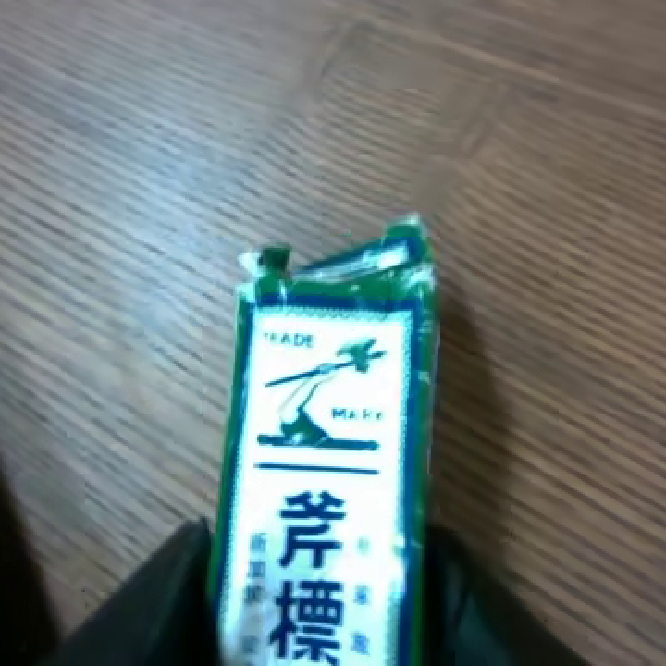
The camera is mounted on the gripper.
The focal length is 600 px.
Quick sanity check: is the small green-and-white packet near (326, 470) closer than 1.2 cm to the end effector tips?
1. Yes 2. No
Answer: 2
